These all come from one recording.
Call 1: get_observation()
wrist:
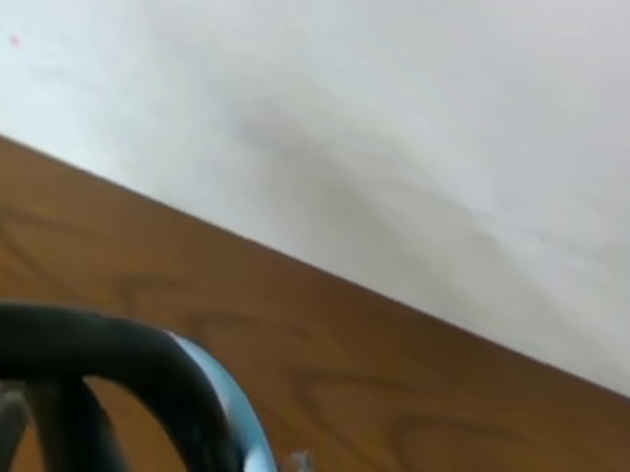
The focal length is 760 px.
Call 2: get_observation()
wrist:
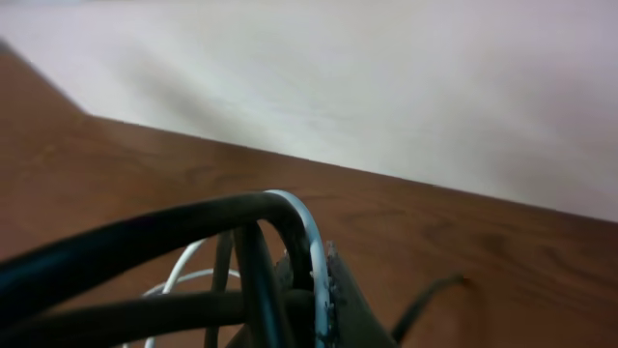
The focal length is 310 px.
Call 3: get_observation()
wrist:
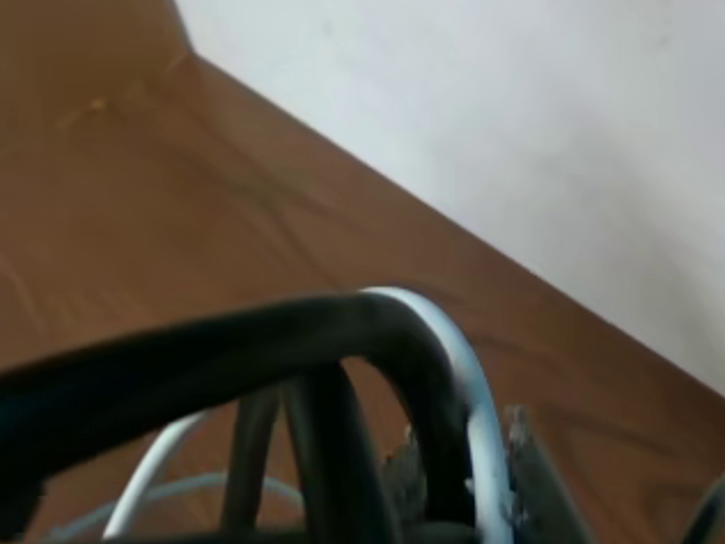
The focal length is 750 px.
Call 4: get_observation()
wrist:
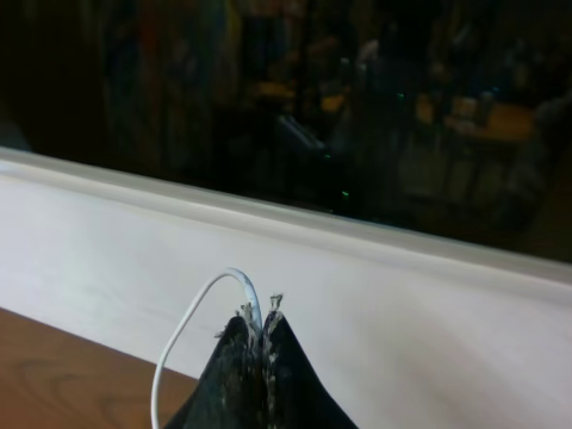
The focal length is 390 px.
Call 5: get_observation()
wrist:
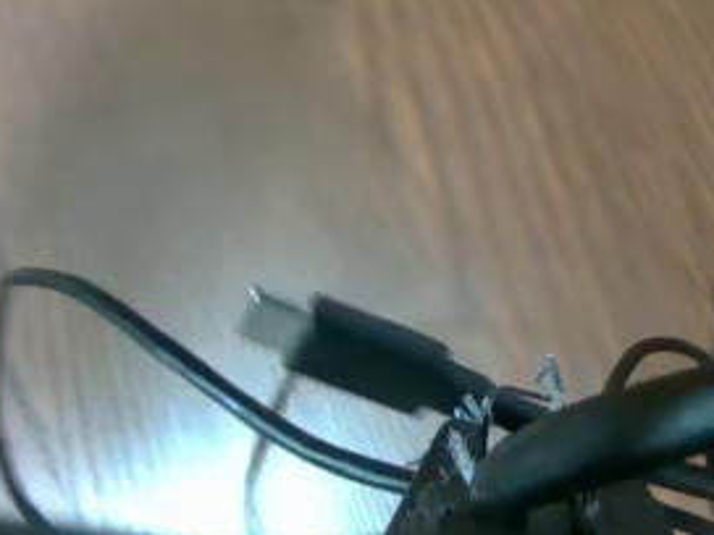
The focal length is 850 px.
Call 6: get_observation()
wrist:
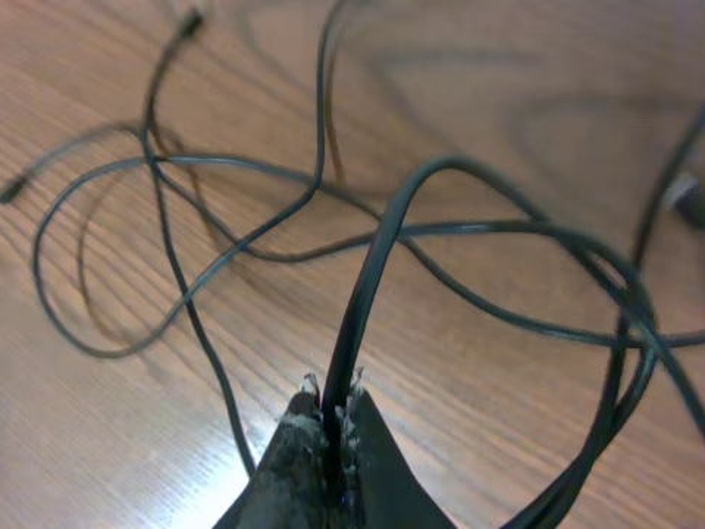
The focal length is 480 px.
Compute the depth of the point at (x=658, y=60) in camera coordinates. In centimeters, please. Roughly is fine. 27 centimetres
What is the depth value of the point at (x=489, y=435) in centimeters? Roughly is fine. 26 centimetres
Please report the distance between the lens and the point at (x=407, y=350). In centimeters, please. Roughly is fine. 28 centimetres
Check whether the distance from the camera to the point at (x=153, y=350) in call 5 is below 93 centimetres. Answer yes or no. yes
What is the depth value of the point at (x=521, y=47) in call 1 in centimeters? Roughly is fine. 41 centimetres
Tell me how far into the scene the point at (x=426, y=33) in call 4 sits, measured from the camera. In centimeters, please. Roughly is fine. 44 centimetres
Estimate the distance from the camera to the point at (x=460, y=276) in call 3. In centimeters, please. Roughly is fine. 71 centimetres
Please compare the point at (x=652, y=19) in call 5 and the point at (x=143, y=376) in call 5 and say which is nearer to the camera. the point at (x=652, y=19) in call 5
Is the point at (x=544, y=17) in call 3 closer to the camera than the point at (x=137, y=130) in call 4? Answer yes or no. yes
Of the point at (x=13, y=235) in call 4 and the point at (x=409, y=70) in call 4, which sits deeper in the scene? the point at (x=13, y=235) in call 4
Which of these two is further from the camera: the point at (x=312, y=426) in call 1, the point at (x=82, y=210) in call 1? the point at (x=82, y=210) in call 1
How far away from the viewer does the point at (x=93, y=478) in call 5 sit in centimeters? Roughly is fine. 39 centimetres
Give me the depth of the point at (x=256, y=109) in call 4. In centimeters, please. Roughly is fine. 52 centimetres
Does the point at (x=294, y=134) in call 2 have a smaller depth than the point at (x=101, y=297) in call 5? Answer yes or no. no
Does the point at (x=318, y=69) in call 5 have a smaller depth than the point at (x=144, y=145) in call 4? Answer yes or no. yes
